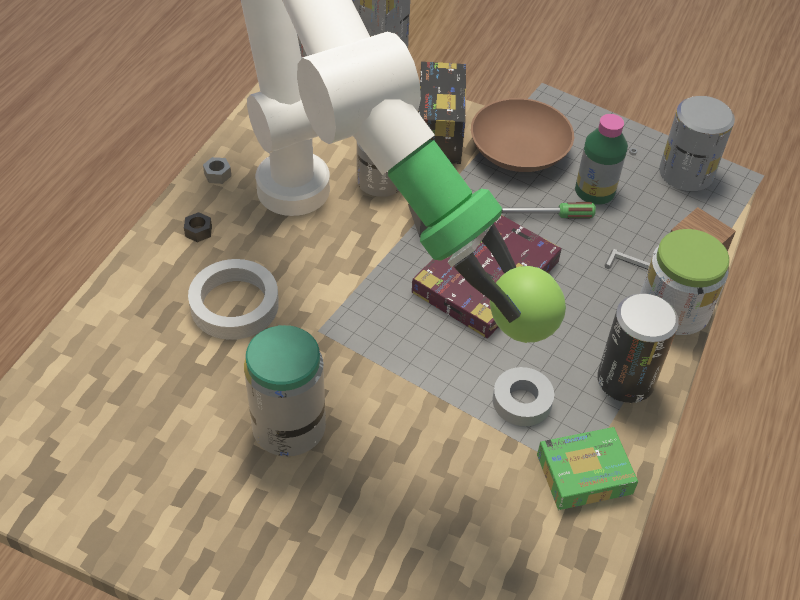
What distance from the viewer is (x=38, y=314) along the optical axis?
94.27 inches

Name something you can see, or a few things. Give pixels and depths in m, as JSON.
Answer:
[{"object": "nut", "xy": [214, 166], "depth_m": 1.397}, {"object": "screwdriver", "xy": [561, 210], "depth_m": 1.353}]

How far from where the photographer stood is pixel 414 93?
861 mm

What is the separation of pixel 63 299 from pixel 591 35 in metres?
1.73

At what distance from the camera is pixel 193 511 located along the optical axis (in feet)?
3.54

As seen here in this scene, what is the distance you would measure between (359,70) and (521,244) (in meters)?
0.51

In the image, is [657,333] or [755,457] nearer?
[657,333]

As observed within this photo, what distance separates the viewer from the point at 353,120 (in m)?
0.85

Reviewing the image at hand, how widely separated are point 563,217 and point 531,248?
9.3 cm

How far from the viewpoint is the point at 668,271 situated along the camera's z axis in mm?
1183

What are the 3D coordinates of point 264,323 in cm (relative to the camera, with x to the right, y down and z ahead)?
(-15.9, 2.8, 122.6)

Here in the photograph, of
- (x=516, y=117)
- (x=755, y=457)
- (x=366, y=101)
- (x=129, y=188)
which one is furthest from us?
(x=129, y=188)

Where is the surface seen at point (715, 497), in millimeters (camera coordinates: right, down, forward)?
(649, 406, 2149)

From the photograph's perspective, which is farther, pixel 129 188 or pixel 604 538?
pixel 129 188

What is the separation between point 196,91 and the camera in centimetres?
291.7

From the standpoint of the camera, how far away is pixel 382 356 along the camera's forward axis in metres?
1.21

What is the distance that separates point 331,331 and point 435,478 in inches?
9.00

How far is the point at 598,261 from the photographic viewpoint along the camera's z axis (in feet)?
4.33
